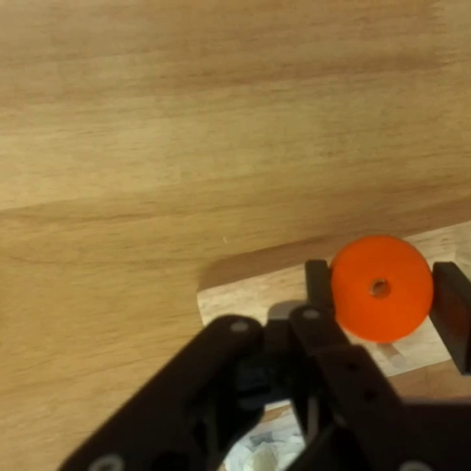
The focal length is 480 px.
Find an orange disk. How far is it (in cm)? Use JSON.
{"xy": [383, 282], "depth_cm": 16.3}
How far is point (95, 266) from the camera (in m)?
0.19
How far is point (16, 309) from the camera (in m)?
0.19
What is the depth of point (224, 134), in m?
0.19
